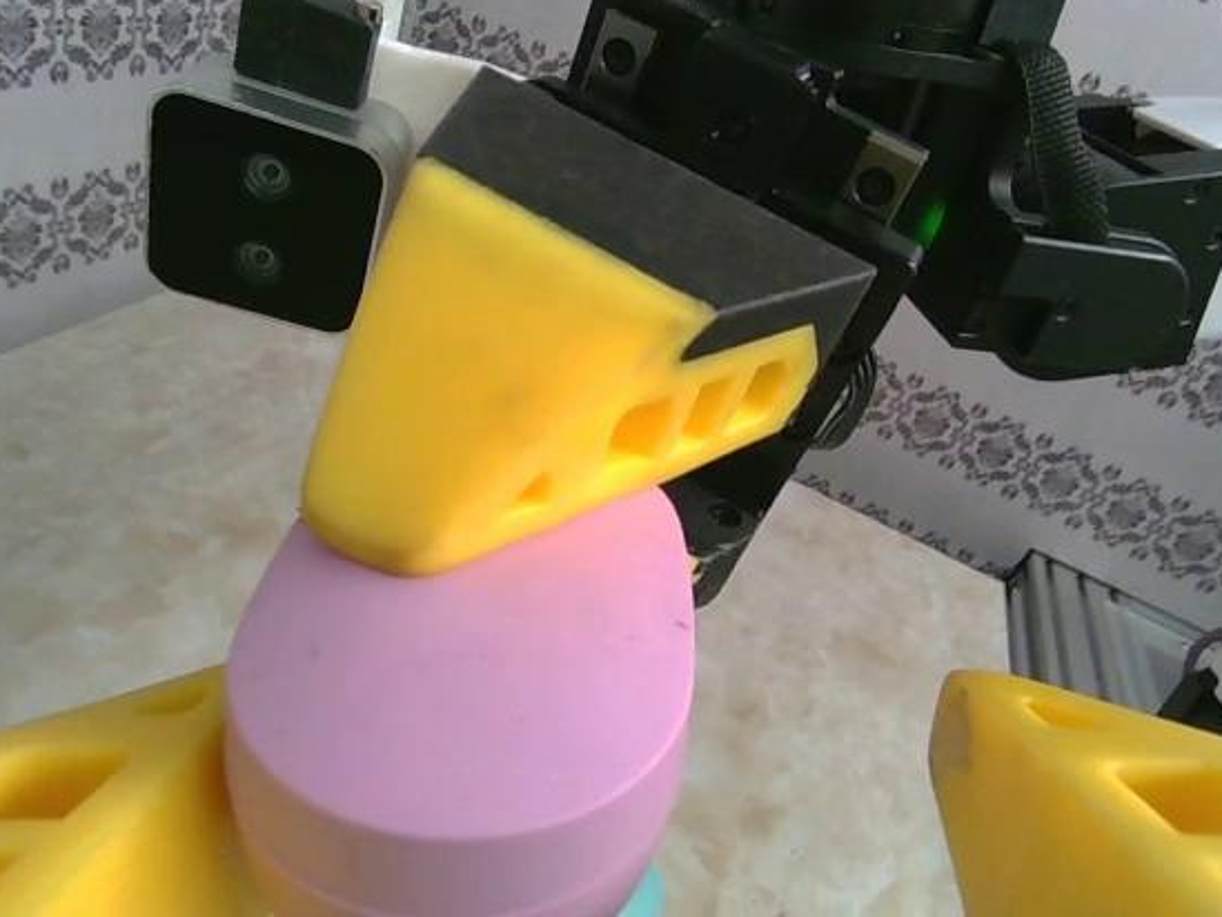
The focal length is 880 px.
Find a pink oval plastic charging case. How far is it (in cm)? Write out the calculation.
Pixel: (455, 744)
Endpoints: (230, 703), (688, 703)
Size in pixels = 688 - 230 = 458 px
True size ≈ 3.6 cm
Depth = focal length · true size / size in pixels = 880 · 3.6 / 458 = 6.9 cm
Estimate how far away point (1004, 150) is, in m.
0.20
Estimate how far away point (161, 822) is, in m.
0.06
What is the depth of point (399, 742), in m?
0.07
